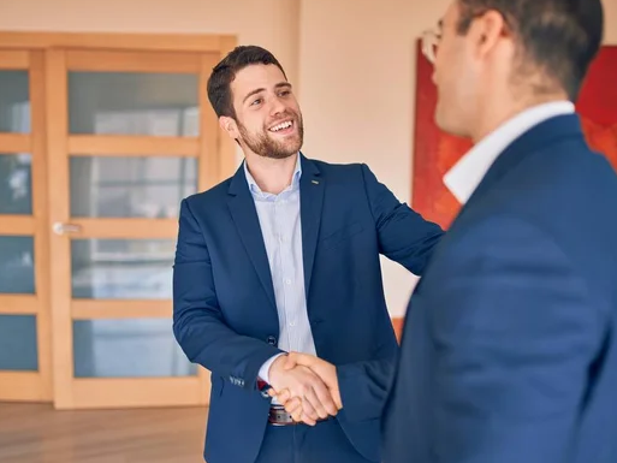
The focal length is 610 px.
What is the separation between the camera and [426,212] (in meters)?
3.52

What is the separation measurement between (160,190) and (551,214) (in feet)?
11.5

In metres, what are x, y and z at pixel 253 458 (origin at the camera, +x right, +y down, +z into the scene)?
(-0.12, 0.51, 1.37)

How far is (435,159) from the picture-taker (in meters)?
3.49

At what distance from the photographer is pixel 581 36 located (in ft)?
2.19

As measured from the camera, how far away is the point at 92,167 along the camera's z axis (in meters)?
3.82

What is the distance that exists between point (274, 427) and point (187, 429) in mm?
2409

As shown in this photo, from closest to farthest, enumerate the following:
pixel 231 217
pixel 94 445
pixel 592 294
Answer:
1. pixel 592 294
2. pixel 231 217
3. pixel 94 445

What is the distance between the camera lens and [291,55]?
3.63m

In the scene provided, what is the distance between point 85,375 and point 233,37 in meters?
2.34

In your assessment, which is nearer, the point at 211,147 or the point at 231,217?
the point at 231,217

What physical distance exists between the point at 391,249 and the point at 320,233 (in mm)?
184

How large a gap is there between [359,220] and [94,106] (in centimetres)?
282

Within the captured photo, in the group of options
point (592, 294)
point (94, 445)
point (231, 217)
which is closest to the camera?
point (592, 294)

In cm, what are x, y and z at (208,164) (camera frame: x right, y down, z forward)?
(-62, -42, 382)

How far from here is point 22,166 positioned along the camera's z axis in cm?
388

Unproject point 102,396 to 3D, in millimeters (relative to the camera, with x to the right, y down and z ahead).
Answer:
(-1324, 1060, 3932)

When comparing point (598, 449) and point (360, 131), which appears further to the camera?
point (360, 131)

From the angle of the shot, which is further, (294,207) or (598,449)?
(294,207)

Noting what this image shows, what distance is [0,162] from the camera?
12.7ft

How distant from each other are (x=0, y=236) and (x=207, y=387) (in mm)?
1649

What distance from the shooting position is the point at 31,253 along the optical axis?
3951 mm

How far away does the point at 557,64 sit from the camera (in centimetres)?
67
